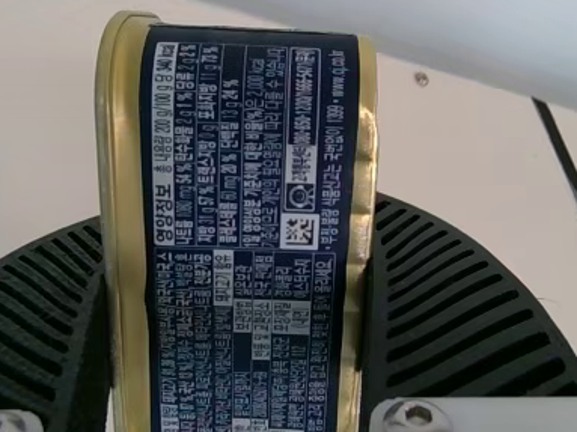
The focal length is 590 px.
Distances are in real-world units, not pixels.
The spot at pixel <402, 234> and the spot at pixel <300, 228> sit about 2 cm from each other.
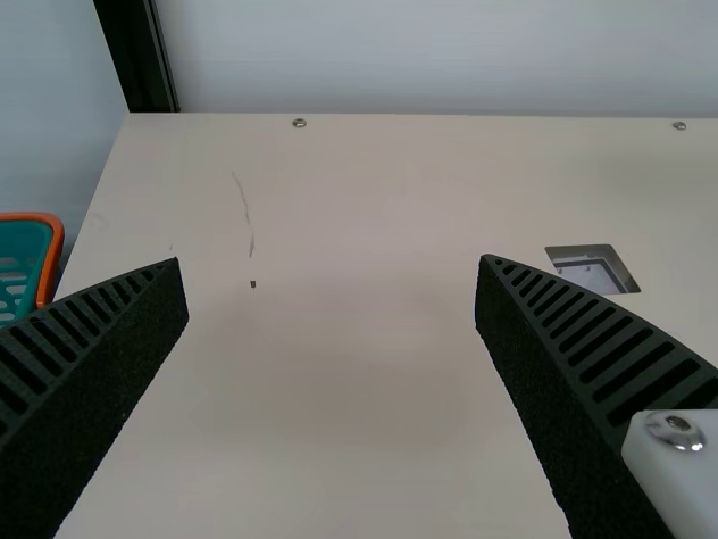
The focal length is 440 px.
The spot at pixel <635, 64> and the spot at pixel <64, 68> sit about 62 cm from each other.
